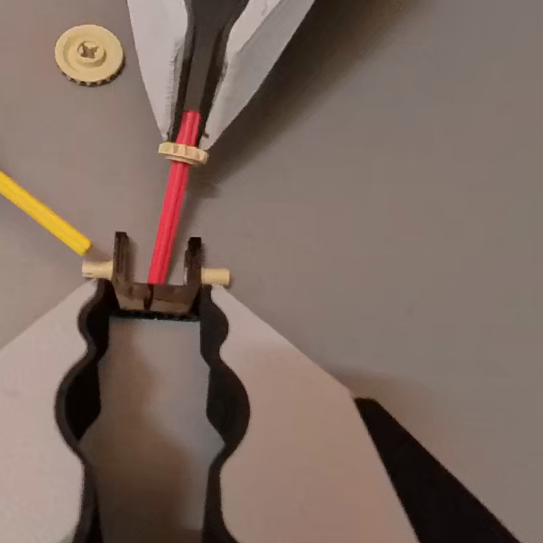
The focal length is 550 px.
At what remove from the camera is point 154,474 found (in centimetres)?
13.3

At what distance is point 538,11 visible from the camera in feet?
0.757

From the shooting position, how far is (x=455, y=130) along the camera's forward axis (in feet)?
0.662

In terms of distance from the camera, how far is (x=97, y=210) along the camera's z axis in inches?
6.17

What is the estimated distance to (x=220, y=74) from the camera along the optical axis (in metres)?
0.140
